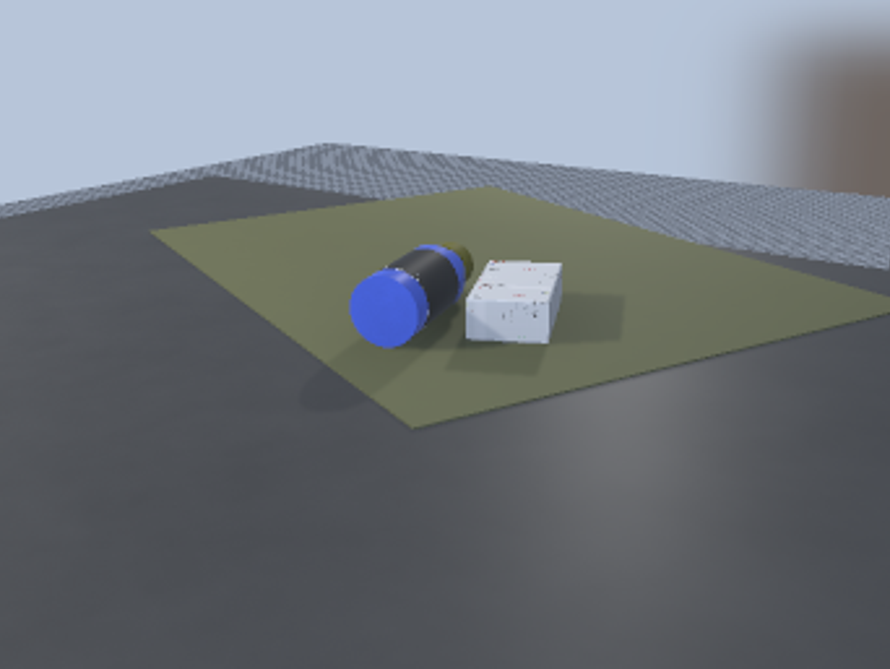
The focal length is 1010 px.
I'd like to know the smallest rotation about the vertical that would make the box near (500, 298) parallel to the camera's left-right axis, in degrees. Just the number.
79

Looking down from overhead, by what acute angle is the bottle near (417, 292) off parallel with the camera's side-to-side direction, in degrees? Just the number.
69

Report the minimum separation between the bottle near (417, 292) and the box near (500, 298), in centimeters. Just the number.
1.0

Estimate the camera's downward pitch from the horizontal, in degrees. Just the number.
19

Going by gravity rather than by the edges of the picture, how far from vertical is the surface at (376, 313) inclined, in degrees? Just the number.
0

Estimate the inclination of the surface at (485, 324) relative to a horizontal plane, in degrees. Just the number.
90

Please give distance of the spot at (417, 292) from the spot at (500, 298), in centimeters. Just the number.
4.9

